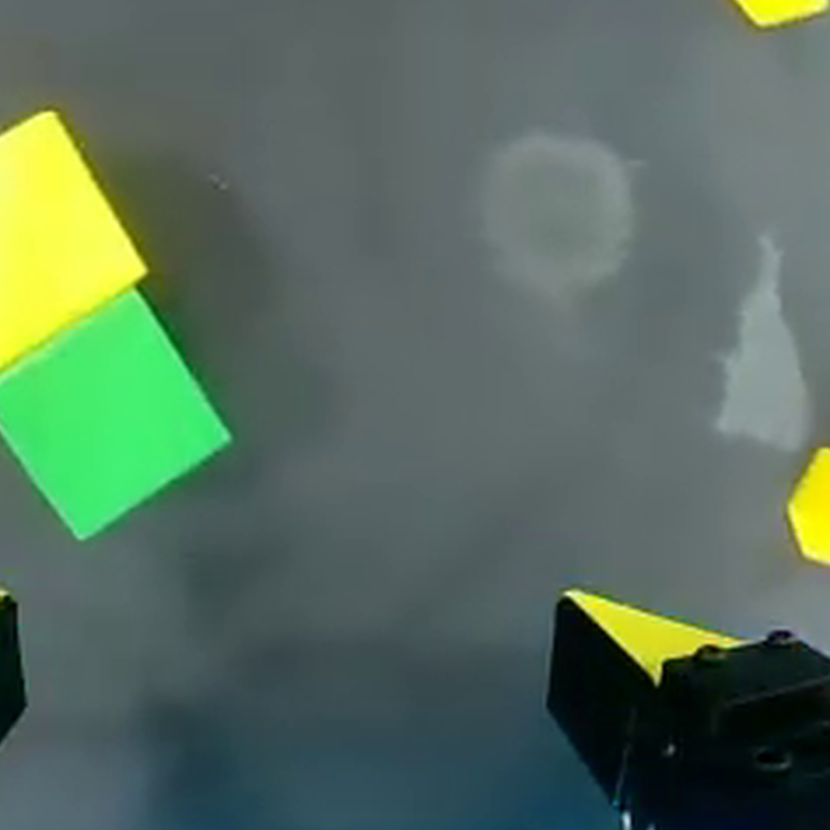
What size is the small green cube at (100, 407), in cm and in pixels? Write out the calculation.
Actual span ≈ 2.8 cm
Endpoints: (53, 337), (156, 492)
Span in pixels = sqrt((156 - 53)^2 + (492 - 337)^2) = 186 px
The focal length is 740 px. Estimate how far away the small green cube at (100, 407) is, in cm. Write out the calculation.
Depth = focal length * actual span / span in pixels = 740 * 2.8 / 186 = 11.1 cm
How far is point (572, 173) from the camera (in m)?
0.167
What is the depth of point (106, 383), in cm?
10.7
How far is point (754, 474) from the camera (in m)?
0.195
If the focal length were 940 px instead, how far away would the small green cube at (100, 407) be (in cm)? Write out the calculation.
Depth = focal length * actual span / span in pixels = 940 * 2.8 / 186 = 14.2 cm
